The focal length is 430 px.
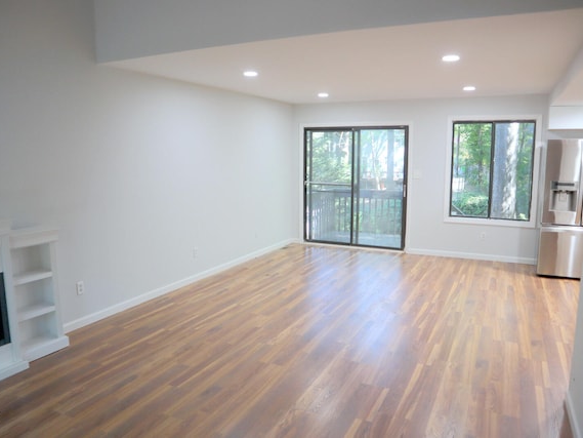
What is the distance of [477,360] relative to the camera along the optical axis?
129 inches

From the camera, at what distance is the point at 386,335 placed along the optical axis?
372cm

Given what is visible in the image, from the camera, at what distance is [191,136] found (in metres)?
5.09

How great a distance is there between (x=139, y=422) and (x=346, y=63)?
3.20m

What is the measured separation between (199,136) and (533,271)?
4685 millimetres

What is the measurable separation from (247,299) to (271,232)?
2404 mm

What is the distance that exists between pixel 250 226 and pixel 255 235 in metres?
0.21

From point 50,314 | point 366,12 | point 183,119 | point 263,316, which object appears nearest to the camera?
point 366,12

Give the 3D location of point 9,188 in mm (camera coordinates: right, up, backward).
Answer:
(-2133, 233, -3264)

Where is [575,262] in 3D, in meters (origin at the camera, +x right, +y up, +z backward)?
(3.52, -0.53, -5.40)

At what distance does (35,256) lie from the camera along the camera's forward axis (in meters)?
3.47

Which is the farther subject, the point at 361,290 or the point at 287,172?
the point at 287,172

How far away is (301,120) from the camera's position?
24.1 ft

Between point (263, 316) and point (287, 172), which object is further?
point (287, 172)

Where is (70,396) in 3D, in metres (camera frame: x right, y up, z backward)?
(-1.42, -1.14, -2.77)

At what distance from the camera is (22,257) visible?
3.39 metres

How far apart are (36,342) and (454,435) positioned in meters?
3.07

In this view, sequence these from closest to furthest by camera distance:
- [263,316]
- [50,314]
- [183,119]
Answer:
[50,314] < [263,316] < [183,119]

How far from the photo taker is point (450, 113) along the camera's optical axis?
251 inches

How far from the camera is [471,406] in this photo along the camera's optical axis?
8.73ft

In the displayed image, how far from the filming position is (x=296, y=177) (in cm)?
754

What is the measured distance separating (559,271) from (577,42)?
3340mm

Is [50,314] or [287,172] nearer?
[50,314]
